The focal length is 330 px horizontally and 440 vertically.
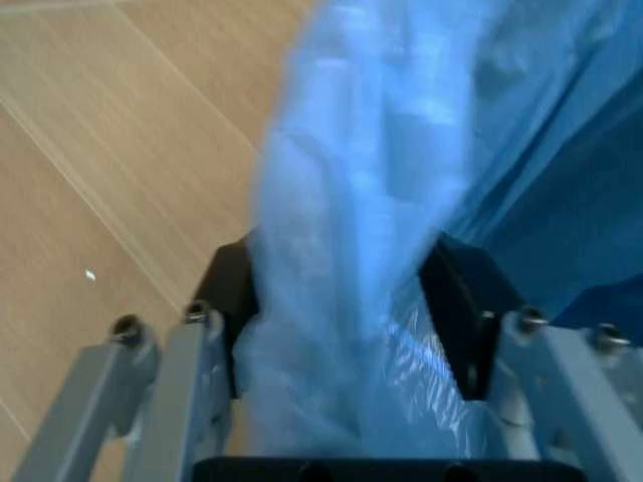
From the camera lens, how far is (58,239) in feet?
0.982

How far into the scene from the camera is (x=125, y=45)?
1.130ft

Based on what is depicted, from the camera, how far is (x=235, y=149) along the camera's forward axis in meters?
0.324

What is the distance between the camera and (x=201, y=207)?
1.020 feet

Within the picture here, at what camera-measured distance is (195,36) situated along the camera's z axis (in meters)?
0.349

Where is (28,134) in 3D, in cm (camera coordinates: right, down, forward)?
(-28.6, -8.1, 31.9)

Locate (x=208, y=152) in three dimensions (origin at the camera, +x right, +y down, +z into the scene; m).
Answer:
(-0.109, -0.068, 0.322)

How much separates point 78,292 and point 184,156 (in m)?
0.132

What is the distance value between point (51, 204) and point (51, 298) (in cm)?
6.9

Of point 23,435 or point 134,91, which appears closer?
point 23,435

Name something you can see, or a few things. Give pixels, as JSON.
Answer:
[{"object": "crinkly blue bag", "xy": [381, 252]}]

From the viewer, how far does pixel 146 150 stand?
321 millimetres

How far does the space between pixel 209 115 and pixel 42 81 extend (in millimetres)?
175

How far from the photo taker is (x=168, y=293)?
29.4cm

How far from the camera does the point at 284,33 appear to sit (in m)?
0.354
